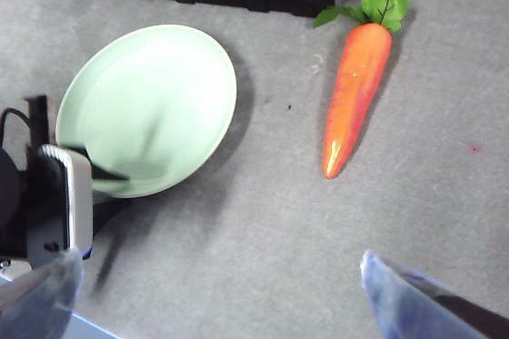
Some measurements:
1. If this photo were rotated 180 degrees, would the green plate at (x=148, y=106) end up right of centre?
Yes
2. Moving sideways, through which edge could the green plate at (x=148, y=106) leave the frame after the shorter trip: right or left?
Left
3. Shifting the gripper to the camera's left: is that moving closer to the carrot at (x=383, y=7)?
No
